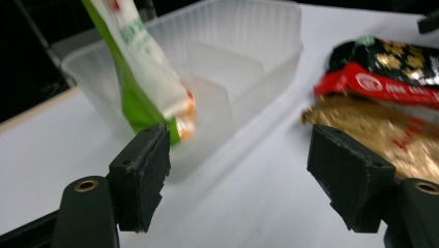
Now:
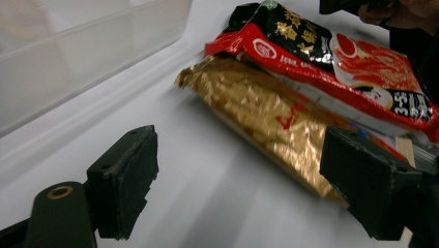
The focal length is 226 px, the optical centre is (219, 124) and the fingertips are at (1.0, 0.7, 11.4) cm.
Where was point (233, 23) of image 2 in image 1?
[333, 64]
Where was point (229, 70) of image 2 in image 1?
[340, 106]
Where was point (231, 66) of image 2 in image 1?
[341, 102]
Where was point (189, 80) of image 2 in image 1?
[311, 118]
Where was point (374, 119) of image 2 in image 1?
out of view
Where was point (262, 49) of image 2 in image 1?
[366, 83]
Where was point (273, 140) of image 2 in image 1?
[392, 158]
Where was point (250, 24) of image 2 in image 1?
[350, 63]
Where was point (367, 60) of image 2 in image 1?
out of view
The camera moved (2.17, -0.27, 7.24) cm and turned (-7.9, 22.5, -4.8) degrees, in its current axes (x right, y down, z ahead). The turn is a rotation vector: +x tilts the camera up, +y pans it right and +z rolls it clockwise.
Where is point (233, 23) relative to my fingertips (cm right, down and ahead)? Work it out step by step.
Same point in image 1: (333, 64)
Lens distortion: small, but there's too little parallax to triangulate reliably
Estimated depth ≈ 25.7 cm
Right of the camera = (x - centre x) * depth / focal length = (233 - 219) * 25.7 / 226 = 1.6 cm
Down from the camera = (y - centre y) * depth / focal length = (23 - 124) * 25.7 / 226 = -11.5 cm
From the fingertips = (right, down, depth) - fingertips = (1.6, -11.5, 25.7) - (1.0, 0.7, 11.4) = (0.6, -12.2, 14.3) cm
Would the fingertips close on that exact spot? no
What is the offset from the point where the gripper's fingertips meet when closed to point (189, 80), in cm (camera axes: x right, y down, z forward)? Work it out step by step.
Same point in image 1: (311, 118)
Lens distortion: small
With the camera's turn undone = (311, 118) rotated by (7.9, -22.5, 4.8) degrees = (219, 91)
Parallax in x = 219 - 189 = 30 px
Pixels from centre = 219 - 219 = 0 px
Depth = (focal length * move right - pixels from centre * move ahead) / parallax = (226 * 2.17 - 0 * 7.24) / 30 = (490.42 - 0) / 30 = 490.42 / 30 = 16.3 cm
Right of the camera = (x - centre x) * depth / focal length = (189 - 219) * 16.3 / 226 = -2.2 cm
Down from the camera = (y - centre y) * depth / focal length = (80 - 124) * 16.3 / 226 = -3.2 cm
From the fingertips = (right, down, depth) - fingertips = (-2.2, -3.2, 16.3) - (1.0, 0.7, 11.4) = (-3.2, -3.9, 4.9) cm
Would the fingertips close on that exact spot? no
